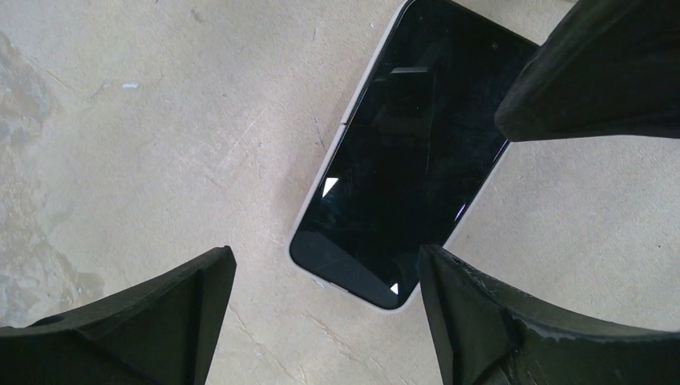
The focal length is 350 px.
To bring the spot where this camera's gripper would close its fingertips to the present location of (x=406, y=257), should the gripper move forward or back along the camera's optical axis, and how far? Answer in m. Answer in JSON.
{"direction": "forward", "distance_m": 0.031}

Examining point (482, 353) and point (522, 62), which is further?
point (522, 62)

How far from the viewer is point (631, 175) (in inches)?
6.65

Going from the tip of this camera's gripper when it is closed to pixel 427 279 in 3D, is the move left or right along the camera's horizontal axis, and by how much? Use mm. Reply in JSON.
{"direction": "right", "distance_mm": 41}

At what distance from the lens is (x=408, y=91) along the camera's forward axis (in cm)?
15.8

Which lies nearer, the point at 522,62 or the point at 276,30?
the point at 522,62

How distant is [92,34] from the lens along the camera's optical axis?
183mm

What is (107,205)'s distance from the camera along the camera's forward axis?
0.669ft

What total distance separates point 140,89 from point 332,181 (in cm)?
11.8

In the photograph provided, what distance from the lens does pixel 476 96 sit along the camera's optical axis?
0.154 meters

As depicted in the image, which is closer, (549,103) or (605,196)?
(549,103)

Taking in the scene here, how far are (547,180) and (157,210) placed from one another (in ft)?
0.705

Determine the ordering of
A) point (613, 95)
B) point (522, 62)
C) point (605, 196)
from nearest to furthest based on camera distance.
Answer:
point (613, 95), point (522, 62), point (605, 196)

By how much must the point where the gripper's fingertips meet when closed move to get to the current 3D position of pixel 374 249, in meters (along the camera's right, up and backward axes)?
(0.023, -0.003, -0.031)

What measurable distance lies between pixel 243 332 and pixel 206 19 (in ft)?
0.587

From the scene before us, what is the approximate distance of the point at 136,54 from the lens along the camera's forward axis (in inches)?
7.19

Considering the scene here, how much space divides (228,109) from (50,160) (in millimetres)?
116

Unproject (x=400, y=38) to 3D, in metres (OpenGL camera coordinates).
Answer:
(0.025, 0.070, -0.153)

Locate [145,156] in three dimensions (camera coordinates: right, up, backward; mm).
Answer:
(-114, 22, -195)

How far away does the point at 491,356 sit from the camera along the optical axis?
80 millimetres

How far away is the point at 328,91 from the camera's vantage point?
176 mm

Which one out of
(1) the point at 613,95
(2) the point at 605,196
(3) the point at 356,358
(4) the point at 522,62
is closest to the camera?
(1) the point at 613,95

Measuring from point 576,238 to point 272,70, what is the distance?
0.180 m

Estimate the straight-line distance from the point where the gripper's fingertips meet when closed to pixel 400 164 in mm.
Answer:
56

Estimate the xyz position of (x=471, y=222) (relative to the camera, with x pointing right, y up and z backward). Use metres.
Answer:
(0.067, -0.014, -0.182)

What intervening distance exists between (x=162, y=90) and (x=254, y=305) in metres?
0.133

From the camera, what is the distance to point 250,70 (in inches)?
7.01
